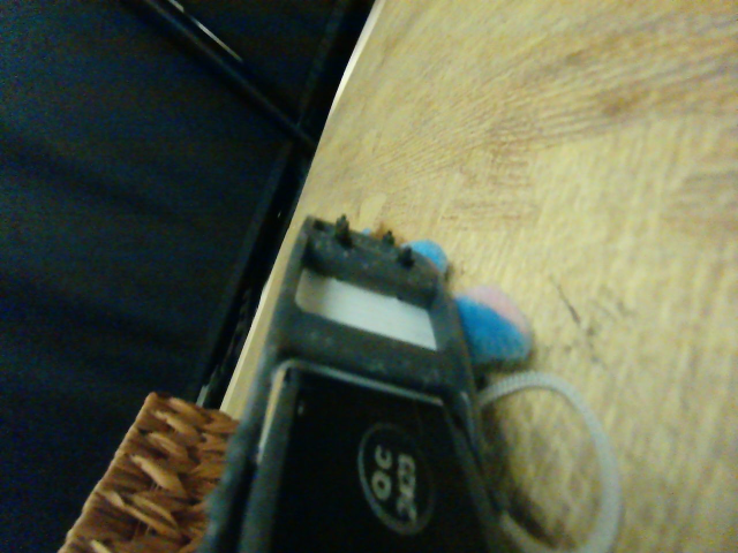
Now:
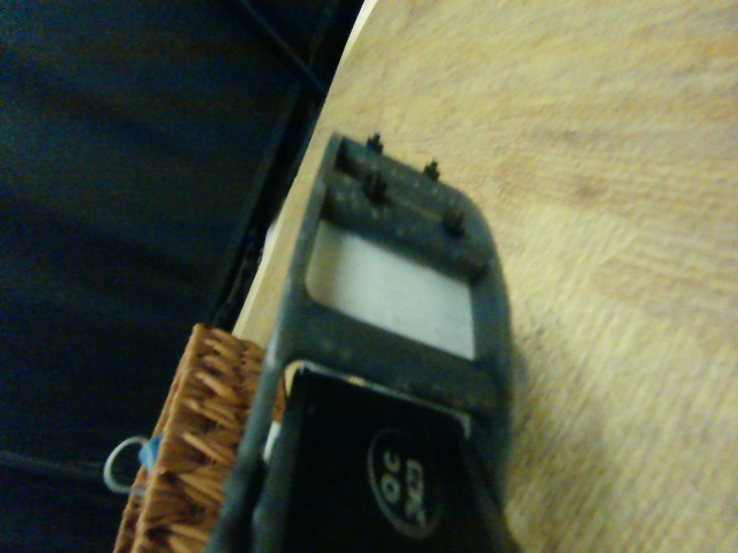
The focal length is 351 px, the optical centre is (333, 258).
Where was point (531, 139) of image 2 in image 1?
[523, 87]
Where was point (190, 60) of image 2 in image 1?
[181, 127]
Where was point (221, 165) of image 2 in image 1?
[212, 225]
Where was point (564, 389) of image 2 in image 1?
[662, 429]
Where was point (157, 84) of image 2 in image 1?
[147, 151]
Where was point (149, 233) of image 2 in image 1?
[133, 301]
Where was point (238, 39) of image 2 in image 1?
[228, 106]
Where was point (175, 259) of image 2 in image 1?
[161, 328]
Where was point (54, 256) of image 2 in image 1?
[30, 331]
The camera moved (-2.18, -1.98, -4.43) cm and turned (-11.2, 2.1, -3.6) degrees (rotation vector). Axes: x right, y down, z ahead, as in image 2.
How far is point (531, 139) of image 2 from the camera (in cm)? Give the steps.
Match in image 1: (523, 87)
Lens distortion: small
Without the rotation = (523, 87) rotated by (11.2, -2.1, 3.6) degrees = (542, 11)
Disparity in y = 11 − 139 = -128 px
Pixels from centre = 11 − 258 = -247 px
Depth = (focal length × move down − pixels from centre × move ahead) / disparity = (351 × (-1.98) − (-247) × (-4.43)) / (-128) = (-694.98 − 1094.21) / (-128) = -1789.19 / (-128) = 14.0 cm
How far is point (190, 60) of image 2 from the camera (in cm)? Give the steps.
Match in image 1: (181, 127)
Lens distortion: small
Without the rotation = (181, 127) rotated by (11.2, -2.1, 3.6) degrees = (160, 27)
Disparity in y = 27 − 60 = -33 px
Pixels from centre = 27 − 258 = -231 px
Depth = (focal length × move down − pixels from centre × move ahead) / disparity = (351 × (-1.98) − (-231) × (-4.43)) / (-33) = (-694.98 − 1023.33) / (-33) = -1718.31 / (-33) = 52.1 cm
